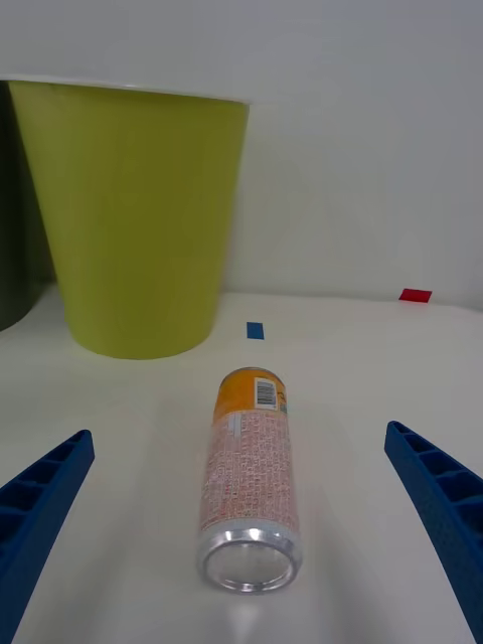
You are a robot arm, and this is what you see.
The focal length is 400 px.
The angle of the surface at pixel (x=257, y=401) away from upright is 86°.
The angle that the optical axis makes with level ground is 28°.
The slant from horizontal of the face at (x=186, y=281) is 86°.
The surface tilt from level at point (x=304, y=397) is 0°.
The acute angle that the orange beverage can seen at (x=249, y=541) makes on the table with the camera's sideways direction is 90°.
